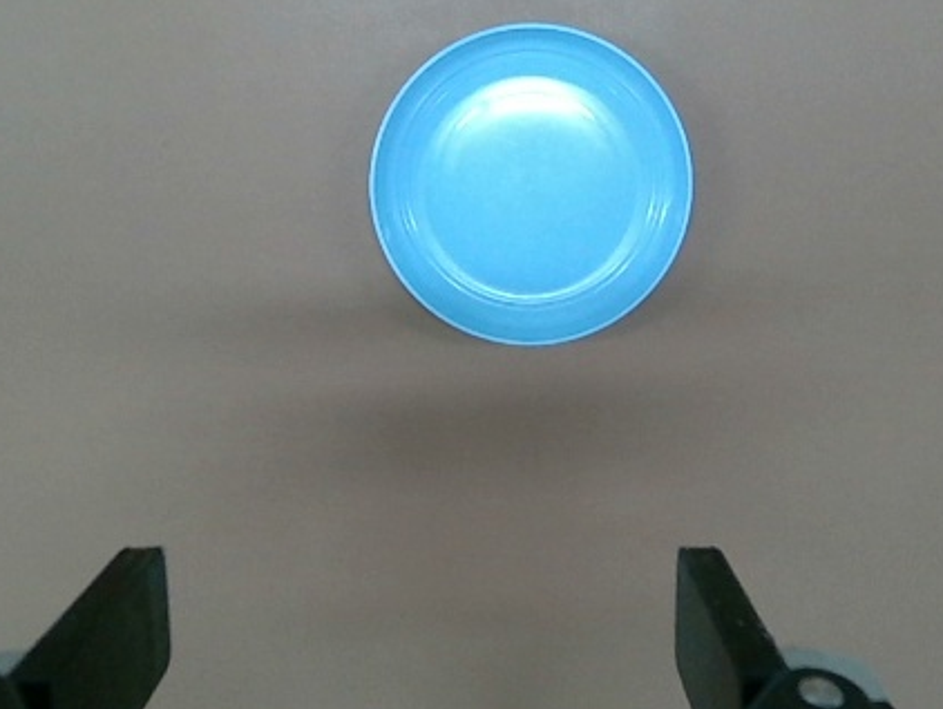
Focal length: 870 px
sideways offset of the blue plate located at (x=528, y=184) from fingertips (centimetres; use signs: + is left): -4.1
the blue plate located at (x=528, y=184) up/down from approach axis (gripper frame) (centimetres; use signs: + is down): -6.2
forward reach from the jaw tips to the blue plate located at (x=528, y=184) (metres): 0.392
